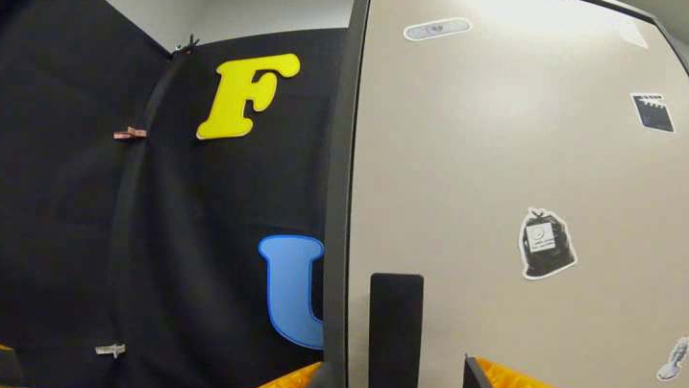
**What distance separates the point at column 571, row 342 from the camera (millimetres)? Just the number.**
147

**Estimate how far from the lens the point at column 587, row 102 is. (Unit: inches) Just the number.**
7.1

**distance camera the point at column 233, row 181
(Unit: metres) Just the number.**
0.714

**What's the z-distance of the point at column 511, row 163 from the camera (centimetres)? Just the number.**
18.9

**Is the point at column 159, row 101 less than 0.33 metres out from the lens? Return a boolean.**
False

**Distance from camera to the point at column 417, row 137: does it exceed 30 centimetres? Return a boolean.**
False

